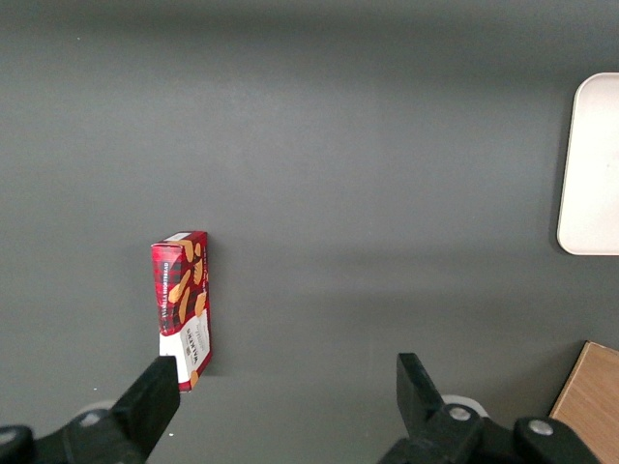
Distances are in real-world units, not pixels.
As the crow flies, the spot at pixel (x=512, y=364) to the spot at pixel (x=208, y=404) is 478 millimetres.
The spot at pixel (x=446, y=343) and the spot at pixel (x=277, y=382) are 268 millimetres apart.
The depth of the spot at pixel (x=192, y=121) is 518 millimetres.
